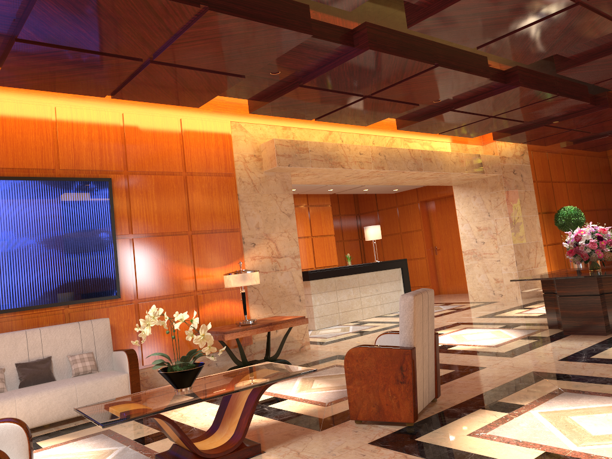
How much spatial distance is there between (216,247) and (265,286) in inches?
38.9

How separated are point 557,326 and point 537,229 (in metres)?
5.46

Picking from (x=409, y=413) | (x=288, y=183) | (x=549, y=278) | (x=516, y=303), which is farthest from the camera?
(x=516, y=303)

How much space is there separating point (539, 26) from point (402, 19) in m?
1.94

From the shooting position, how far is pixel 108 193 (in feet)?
21.0

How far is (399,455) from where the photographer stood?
3.38 meters

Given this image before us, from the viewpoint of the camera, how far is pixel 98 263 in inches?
244

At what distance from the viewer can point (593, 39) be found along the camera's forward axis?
5611mm

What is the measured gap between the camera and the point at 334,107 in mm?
7017

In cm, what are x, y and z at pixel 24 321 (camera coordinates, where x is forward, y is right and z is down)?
(567, -301, 121)

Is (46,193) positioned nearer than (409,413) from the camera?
No

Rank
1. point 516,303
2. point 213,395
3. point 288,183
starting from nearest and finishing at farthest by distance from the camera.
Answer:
point 213,395 < point 288,183 < point 516,303

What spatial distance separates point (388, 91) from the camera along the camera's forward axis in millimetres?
6593

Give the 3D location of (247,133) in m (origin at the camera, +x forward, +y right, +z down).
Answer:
(7.93, -0.88, -1.12)

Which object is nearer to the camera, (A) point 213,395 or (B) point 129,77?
(A) point 213,395

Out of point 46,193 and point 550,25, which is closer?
point 550,25

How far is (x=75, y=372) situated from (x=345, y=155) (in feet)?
16.7

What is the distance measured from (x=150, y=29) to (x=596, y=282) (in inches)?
229

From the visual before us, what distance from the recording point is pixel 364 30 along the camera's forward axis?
5225 millimetres

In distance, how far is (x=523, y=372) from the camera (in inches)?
201

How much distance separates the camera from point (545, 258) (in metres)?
12.3

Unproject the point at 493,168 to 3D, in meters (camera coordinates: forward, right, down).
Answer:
(11.48, 4.06, -0.87)

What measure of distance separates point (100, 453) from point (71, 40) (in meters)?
3.29
